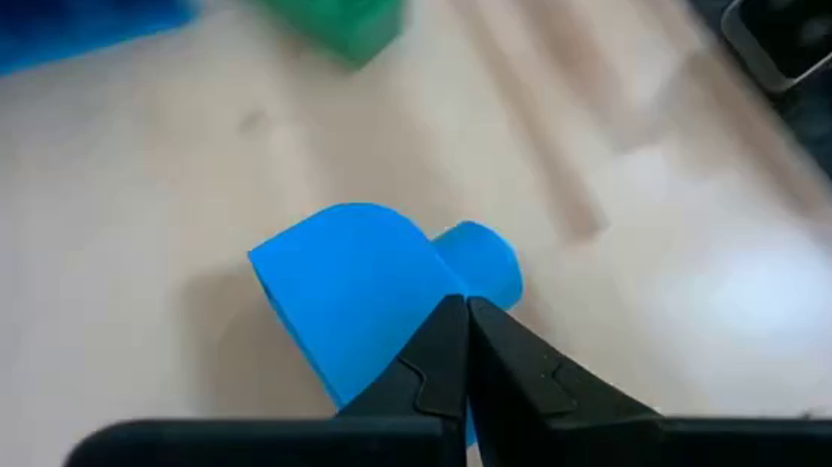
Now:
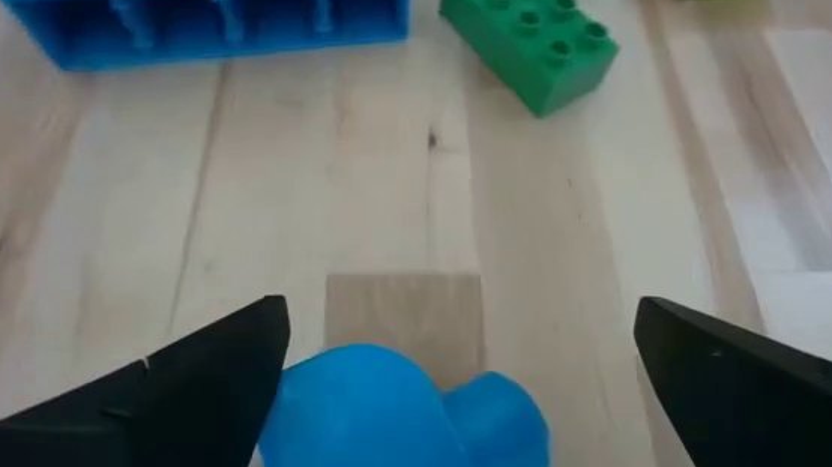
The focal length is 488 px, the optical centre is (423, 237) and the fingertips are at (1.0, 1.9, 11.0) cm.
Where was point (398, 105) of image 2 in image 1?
[209, 87]
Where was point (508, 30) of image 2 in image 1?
out of view
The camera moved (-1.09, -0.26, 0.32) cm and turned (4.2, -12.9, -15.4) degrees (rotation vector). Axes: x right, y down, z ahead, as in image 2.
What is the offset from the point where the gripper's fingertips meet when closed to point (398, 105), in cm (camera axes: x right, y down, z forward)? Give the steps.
Same point in image 1: (209, 87)
Lens distortion: small
With the camera's turn undone = (209, 87) rotated by (-4.2, 12.9, 15.4) degrees = (370, 100)
Disparity in x = 370 - 398 = -28 px
Pixels from centre = 370 - 423 = -53 px
Depth = (focal length · move right - pixels from centre · move ahead) / disparity = (488 · (-1.09) - (-53) · 0.32) / (-28) = (-531.92 - (-16.96)) / (-28) = -514.96 / (-28) = 18.4 cm
Right of the camera = (x - centre x) · depth / focal length = (398 - 423) · 18.4 / 488 = -0.9 cm
Down from the camera = (y - centre y) · depth / focal length = (105 - 237) · 18.4 / 488 = -5.0 cm
From the fingertips = (right, down, depth) - fingertips = (-0.9, -5.0, 18.4) - (1.0, 1.9, 11.0) = (-1.9, -6.9, 7.4) cm
Between the fingers? no
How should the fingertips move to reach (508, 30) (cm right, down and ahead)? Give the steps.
Same point in image 1: out of view, so can't triangulate
Depth by eye ≈ 17.2 cm
Right of the camera = (x - centre x) · depth / focal length = (508 - 423) · 17.2 / 488 = 3.0 cm
Down from the camera = (y - centre y) · depth / focal length = (30 - 237) · 17.2 / 488 = -7.3 cm
From the fingertips = (right, down, depth) - fingertips = (3.0, -7.3, 17.2) - (1.0, 1.9, 11.0) = (2.0, -9.2, 6.2) cm
Between the fingers? no
